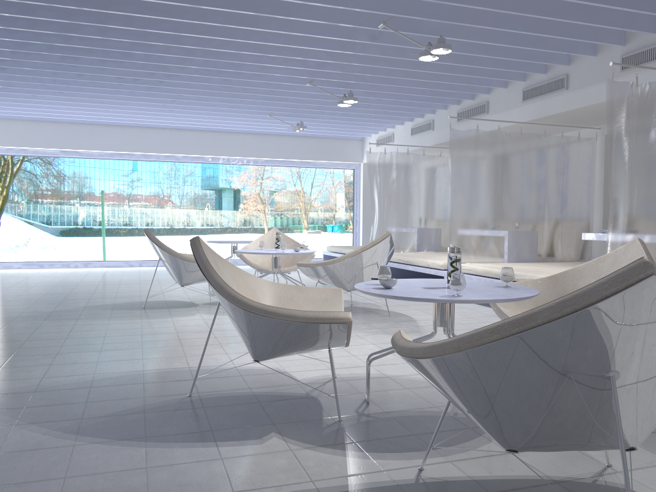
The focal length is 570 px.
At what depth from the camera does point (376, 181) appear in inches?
324

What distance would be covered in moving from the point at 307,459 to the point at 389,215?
655 centimetres

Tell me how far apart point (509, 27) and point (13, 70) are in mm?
5313

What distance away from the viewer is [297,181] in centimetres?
1260

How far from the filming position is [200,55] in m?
5.67

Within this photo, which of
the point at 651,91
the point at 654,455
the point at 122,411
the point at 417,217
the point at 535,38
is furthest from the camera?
the point at 417,217

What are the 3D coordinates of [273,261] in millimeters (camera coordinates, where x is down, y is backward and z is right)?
(153, -5761, -549)

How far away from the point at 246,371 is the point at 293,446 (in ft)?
3.57

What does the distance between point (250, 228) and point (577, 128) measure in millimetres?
7238

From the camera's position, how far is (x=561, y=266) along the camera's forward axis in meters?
5.83

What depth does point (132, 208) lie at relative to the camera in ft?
37.8

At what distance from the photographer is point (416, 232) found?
8.45 m

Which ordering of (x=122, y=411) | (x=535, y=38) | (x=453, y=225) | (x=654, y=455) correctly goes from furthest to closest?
(x=453, y=225), (x=535, y=38), (x=122, y=411), (x=654, y=455)

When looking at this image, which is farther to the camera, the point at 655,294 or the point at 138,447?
the point at 138,447

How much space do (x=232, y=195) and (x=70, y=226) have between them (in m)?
3.26

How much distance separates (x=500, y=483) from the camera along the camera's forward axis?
5.96ft

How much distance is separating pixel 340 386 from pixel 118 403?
105 centimetres

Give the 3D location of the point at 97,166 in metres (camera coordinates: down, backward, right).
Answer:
(-1.58, -11.29, -4.59)

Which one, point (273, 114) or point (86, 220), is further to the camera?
point (86, 220)

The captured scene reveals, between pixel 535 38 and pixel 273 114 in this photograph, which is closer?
pixel 535 38

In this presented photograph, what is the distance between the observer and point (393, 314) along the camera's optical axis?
5.15 metres

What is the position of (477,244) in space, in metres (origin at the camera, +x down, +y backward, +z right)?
(-0.02, -6.27, 1.65)

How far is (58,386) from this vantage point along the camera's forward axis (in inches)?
111
